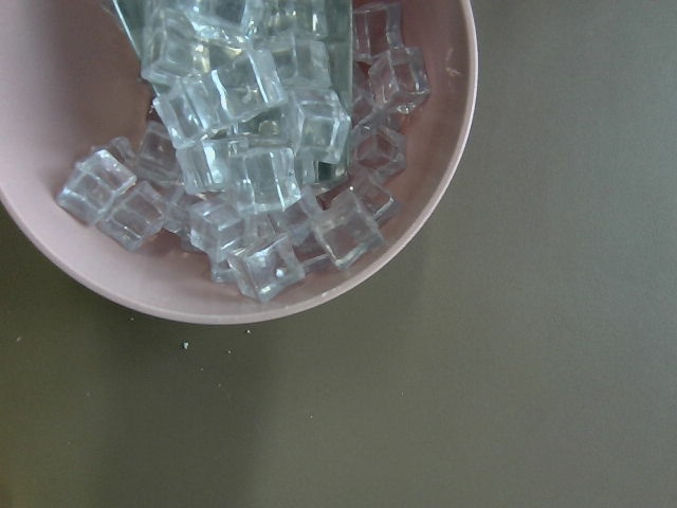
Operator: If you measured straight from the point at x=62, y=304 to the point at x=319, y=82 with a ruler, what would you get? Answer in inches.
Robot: 8.0 inches
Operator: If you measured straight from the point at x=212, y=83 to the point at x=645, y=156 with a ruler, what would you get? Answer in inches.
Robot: 9.7 inches
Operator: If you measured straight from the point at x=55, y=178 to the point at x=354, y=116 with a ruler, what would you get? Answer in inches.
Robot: 5.5 inches
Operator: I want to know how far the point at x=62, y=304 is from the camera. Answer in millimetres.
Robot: 288 millimetres
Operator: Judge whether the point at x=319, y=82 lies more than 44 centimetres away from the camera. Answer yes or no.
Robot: no
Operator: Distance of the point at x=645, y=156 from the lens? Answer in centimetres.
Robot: 28.4 centimetres
